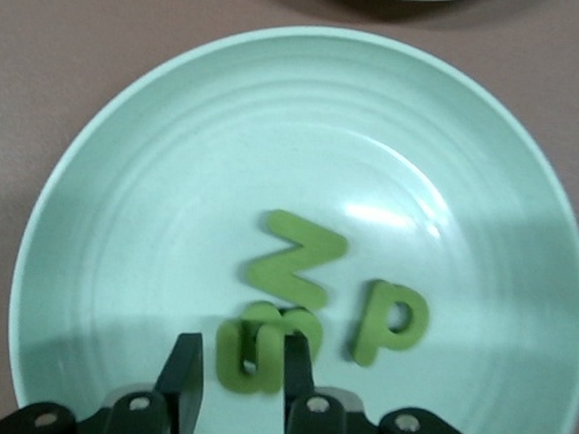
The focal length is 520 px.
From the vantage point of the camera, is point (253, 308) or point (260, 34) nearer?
point (260, 34)

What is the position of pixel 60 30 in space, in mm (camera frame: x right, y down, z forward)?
(-87, -71, 189)

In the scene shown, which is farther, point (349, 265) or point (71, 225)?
point (349, 265)

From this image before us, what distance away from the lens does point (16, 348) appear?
0.164 meters

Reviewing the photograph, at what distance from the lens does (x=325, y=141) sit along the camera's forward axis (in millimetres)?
196

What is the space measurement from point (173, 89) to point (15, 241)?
3.25 inches

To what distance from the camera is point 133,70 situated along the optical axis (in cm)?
19.3

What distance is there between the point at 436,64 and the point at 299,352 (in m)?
0.110

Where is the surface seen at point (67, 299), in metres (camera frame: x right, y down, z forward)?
(-0.076, 0.028, 0.178)

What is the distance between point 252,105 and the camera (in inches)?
7.40

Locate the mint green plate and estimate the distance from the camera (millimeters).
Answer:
(110, 205), 181 millimeters

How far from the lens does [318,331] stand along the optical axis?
194 millimetres

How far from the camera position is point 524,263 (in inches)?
7.78

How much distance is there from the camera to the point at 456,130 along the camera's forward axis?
19.3cm

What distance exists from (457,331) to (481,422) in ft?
0.112

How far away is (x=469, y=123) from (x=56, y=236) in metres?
0.151

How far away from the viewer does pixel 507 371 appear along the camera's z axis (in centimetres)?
20.0
